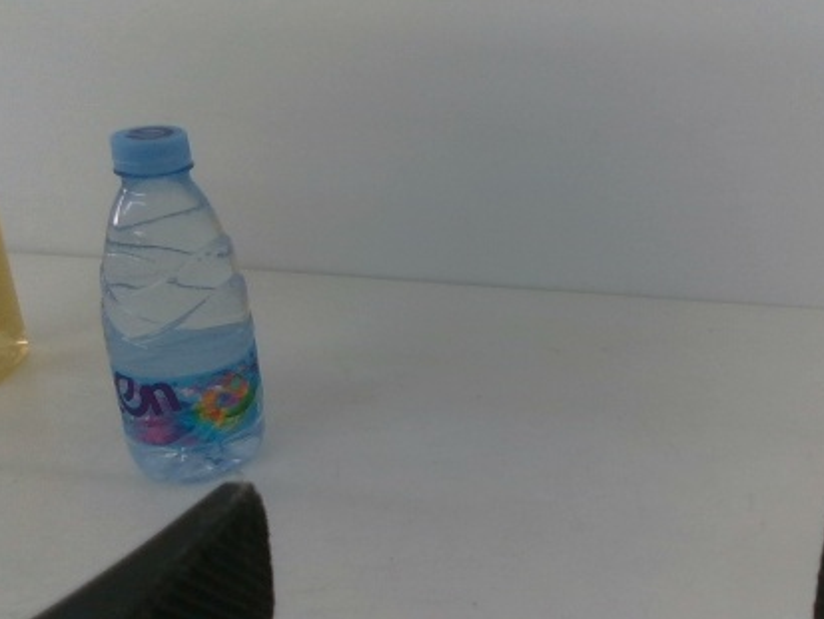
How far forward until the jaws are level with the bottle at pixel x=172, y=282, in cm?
~27.4 cm.

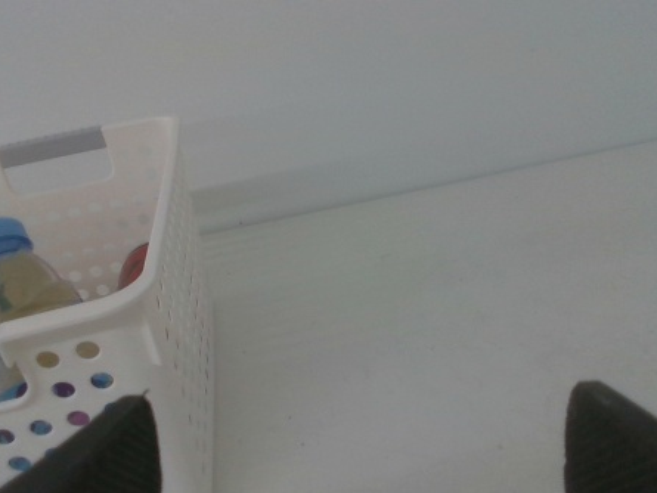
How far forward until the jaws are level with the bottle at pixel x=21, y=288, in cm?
~23.6 cm.

